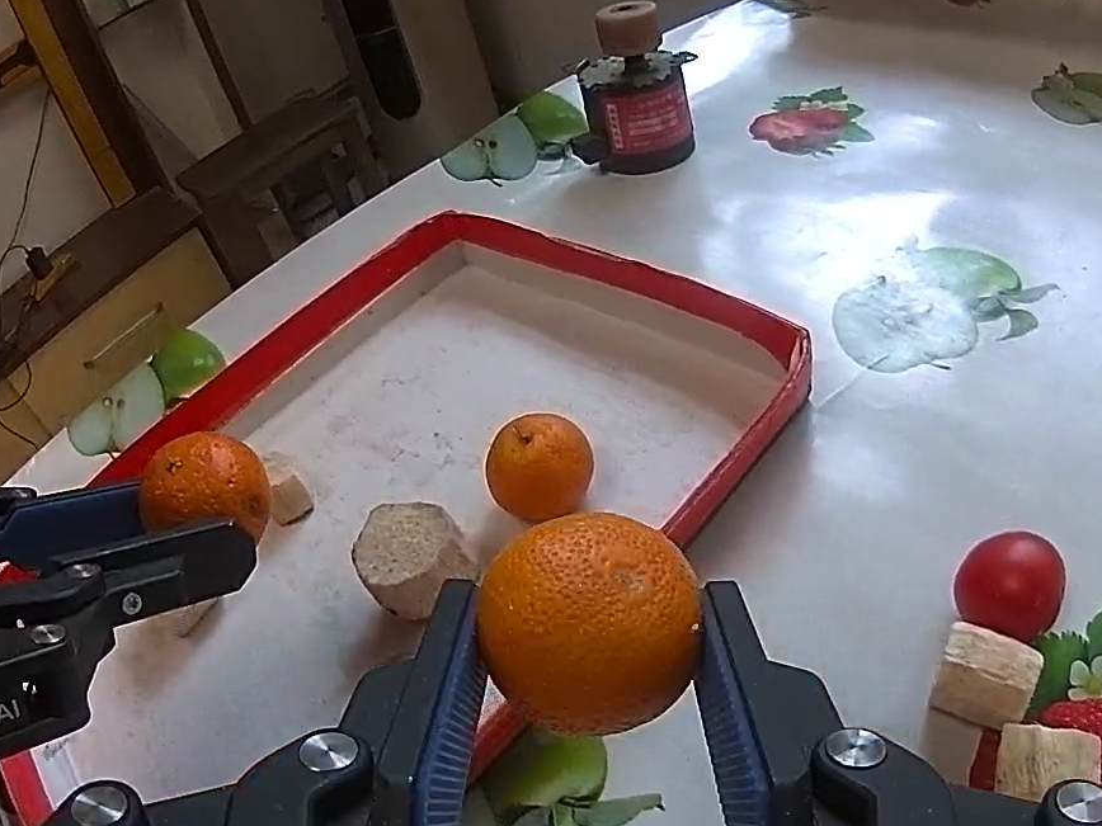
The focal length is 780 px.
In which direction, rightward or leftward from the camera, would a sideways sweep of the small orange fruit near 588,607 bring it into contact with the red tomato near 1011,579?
rightward
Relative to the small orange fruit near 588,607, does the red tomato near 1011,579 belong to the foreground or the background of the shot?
the background
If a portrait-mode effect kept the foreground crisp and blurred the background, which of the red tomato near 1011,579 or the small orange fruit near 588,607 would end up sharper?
the small orange fruit
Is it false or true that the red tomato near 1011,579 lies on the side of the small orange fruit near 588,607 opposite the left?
true
